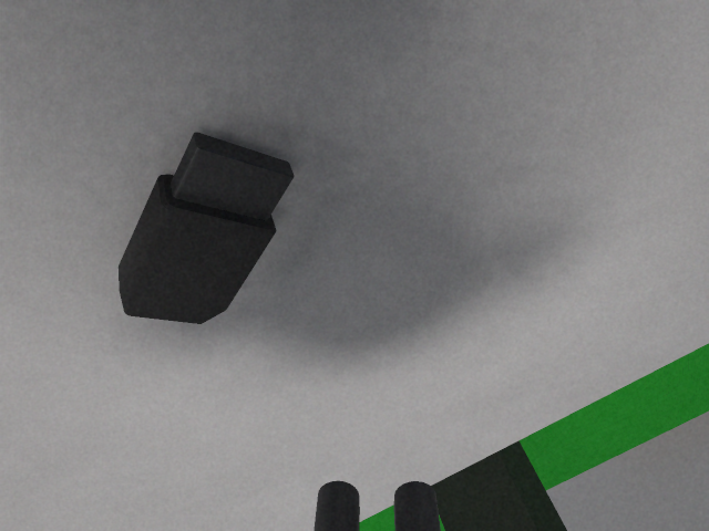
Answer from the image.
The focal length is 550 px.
[request] What depth would a depth sensor at the camera report for the plug at column 202, row 231? Give it in cm. Digits only.
[reply] 9.5
[request] Based on this photo, what's the distance between the surface at column 339, row 472 and the surface at column 392, row 439? Give it in cm. Digits only.
[reply] 2.8
[request] How far off is the surface at column 49, row 314 from whoever took this picture? Give it in cm. Digits only.
[reply] 11.2
[request] Which is farther from the spot the photo was taken from, the surface at column 105, row 492 or the surface at column 439, row 65?
[reply] surface at column 105, row 492
[request] Which of the two, the surface at column 534, row 179 or the surface at column 218, row 258, is further from the camera?
[reply] surface at column 534, row 179
[request] camera to the surface at column 392, row 439 distance pls
Give it in cm. Digits only.
[reply] 21.5
